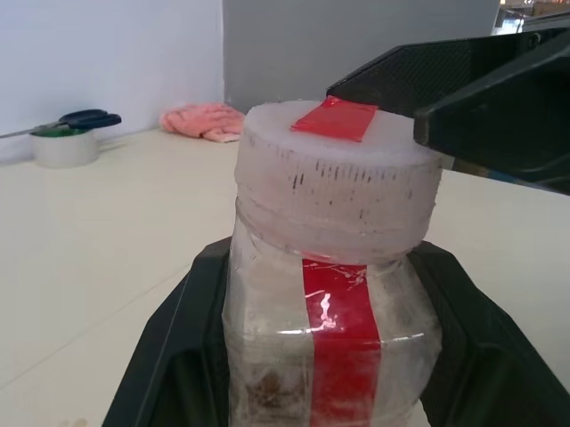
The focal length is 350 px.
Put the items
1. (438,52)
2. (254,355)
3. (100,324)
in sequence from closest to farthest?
(254,355) → (438,52) → (100,324)

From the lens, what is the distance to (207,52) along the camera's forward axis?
0.770 meters

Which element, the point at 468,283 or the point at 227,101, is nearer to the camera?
the point at 468,283

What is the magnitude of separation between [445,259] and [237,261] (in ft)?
0.143

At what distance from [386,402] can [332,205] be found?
3.8 cm

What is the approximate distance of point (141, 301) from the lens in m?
0.265

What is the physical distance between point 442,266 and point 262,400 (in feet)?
0.144

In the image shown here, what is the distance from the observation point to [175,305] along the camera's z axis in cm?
6.5

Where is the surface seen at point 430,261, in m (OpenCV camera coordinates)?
(0.031, 0.009, 0.072)

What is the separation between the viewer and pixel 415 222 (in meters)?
0.061

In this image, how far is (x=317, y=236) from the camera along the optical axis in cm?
6.0

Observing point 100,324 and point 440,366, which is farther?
point 100,324

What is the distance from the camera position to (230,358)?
0.061 metres

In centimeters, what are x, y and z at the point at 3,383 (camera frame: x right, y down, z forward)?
(-16.7, 10.0, 20.5)

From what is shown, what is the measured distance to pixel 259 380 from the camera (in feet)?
0.197

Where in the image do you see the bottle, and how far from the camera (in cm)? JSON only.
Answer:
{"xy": [331, 302], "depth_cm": 6.0}

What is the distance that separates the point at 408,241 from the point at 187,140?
0.650 metres

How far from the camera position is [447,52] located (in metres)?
0.093
